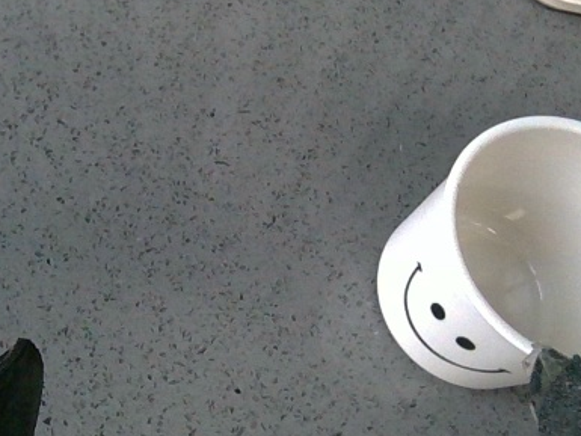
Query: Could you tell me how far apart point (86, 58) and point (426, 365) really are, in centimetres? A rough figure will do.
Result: Best guess: 22 cm.
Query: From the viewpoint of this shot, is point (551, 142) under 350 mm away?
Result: Yes
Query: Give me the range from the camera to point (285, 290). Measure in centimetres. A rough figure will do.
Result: Depth: 28 cm.
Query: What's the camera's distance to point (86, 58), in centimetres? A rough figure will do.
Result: It's roughly 30 cm from the lens.
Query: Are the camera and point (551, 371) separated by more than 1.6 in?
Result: Yes
